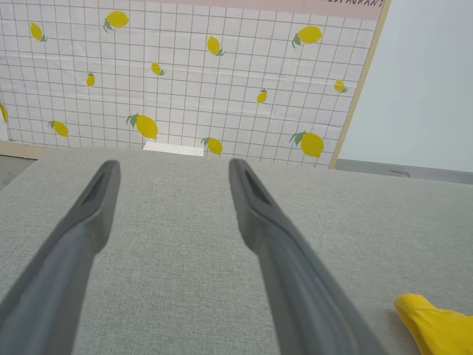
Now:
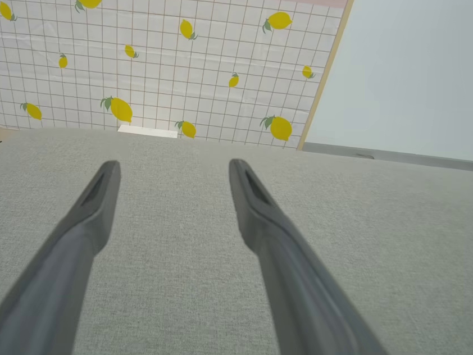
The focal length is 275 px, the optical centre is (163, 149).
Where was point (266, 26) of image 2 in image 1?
[296, 41]
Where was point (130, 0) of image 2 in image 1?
[158, 19]
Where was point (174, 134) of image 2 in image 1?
[200, 151]
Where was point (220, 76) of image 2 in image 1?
[248, 91]
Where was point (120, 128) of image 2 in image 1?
[146, 146]
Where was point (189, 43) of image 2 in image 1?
[216, 59]
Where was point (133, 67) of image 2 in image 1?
[159, 84]
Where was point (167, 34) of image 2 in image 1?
[194, 51]
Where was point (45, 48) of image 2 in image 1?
[73, 67]
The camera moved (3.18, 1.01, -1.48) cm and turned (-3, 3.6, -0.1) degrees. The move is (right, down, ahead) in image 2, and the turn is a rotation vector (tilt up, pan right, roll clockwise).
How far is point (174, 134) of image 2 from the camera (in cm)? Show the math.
Match in image 1: (200, 151)
Lens distortion: small
With the camera's turn undone = (200, 151) rotated by (3, -3.6, 0.1) degrees = (183, 137)
Shift in x = 183 - 174 = 9 px, too small to triangulate
Estimated depth ≈ 101.4 cm
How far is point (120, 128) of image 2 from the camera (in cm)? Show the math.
Match in image 1: (146, 146)
Lens distortion: small
With the camera's turn undone = (146, 146) rotated by (3, -3.6, 0.1) degrees = (129, 131)
Shift in x = 129 - 120 = 9 px, too small to triangulate
Estimated depth ≈ 100.4 cm
